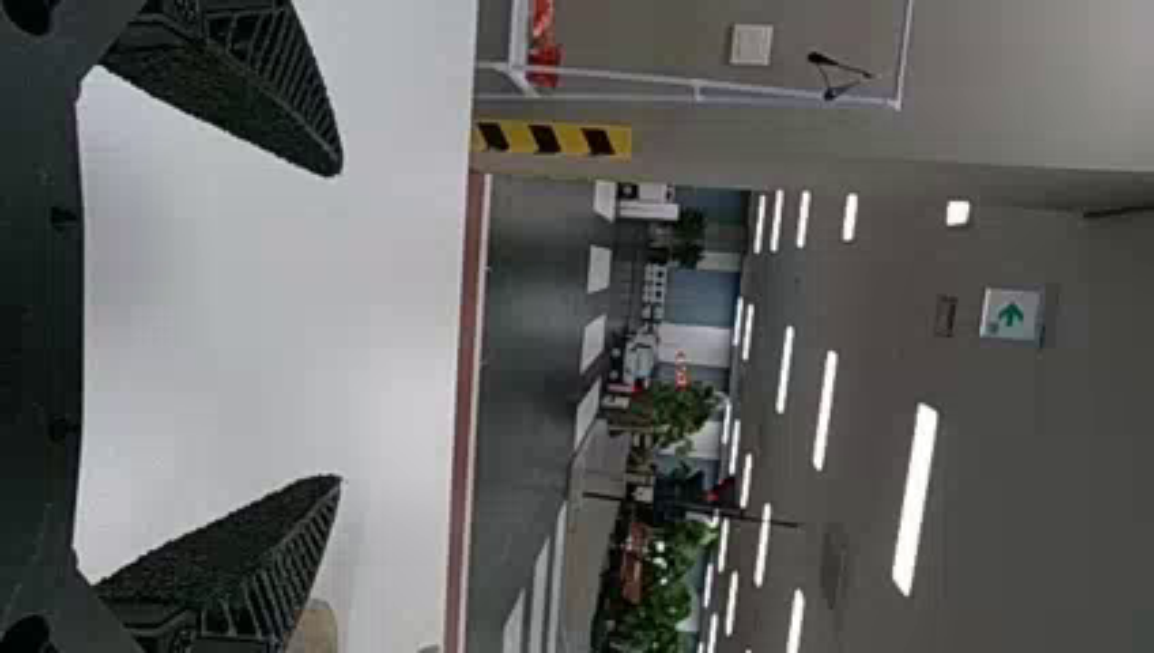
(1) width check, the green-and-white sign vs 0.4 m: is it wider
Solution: Nope
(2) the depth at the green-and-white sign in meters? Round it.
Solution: 2.7
